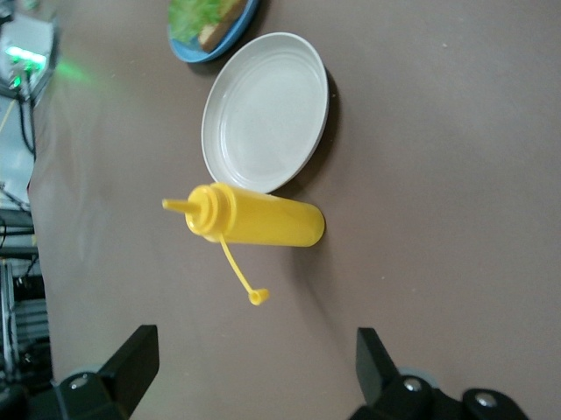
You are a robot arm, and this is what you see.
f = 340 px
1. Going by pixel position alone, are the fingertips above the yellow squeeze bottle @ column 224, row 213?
no
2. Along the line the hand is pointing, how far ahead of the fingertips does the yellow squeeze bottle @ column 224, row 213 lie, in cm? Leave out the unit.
9.4
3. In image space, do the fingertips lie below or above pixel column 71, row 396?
above
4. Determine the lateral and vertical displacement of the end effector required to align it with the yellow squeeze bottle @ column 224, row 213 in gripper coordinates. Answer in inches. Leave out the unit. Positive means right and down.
-1.2, -1.9
